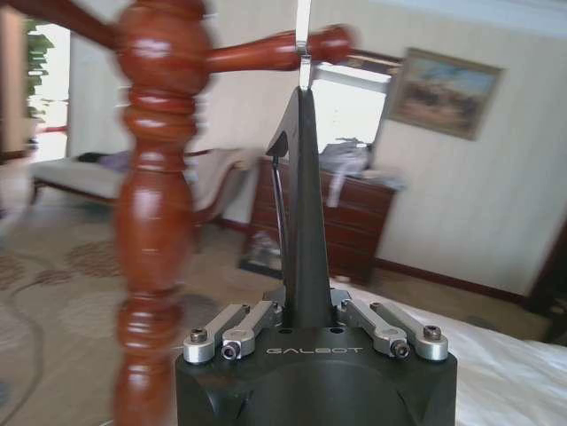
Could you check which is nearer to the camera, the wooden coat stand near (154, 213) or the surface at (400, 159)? wooden coat stand near (154, 213)
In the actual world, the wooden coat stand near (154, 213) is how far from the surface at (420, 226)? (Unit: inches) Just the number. 132.5
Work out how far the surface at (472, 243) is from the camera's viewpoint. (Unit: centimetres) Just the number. 333.5
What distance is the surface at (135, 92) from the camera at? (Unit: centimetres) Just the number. 28.8
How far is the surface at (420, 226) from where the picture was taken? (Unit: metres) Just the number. 3.368
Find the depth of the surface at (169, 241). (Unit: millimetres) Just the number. 334
